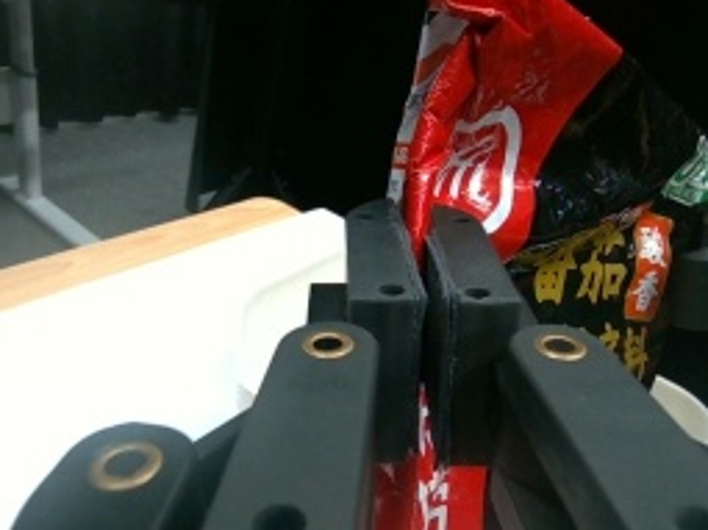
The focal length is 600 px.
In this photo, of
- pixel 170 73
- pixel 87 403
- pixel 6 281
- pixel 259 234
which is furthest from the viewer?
pixel 170 73

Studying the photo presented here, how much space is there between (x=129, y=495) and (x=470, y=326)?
0.047 meters

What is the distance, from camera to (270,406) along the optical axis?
65 mm

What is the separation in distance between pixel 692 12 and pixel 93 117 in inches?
80.78

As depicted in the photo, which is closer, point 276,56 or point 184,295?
point 184,295

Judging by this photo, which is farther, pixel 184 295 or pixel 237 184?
pixel 237 184

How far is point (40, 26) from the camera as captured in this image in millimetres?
2028

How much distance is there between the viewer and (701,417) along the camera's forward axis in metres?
0.315

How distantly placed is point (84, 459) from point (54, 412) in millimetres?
319

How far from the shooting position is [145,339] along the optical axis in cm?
40.7

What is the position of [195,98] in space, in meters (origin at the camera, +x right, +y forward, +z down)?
(-0.680, 2.616, -0.717)

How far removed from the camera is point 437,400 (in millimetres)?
88

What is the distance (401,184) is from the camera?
4.46 inches

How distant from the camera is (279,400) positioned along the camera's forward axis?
0.216 ft

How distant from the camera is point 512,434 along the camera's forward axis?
3.17 inches

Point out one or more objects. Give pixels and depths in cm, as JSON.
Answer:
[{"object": "packet", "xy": [515, 123], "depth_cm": 12.4}]

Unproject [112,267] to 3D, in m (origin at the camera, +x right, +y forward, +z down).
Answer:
(-0.194, 0.488, 0.002)

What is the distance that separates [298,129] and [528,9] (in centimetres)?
141.0
